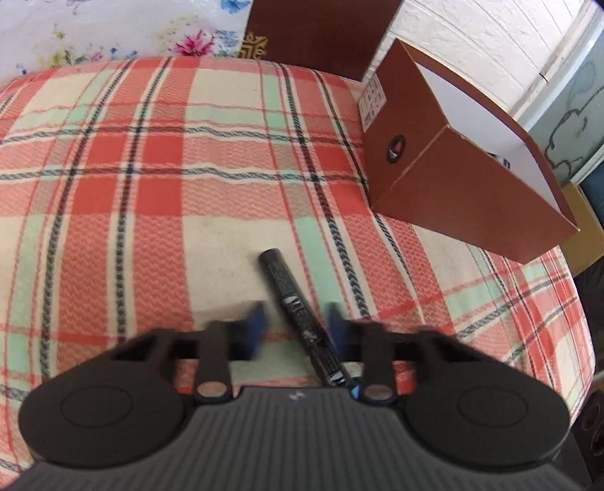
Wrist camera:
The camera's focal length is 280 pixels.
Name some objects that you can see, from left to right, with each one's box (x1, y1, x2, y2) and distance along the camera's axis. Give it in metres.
- brown cardboard box: [239, 0, 402, 80]; 0.323 m
- brown cardboard box: [359, 41, 578, 263]; 0.170 m

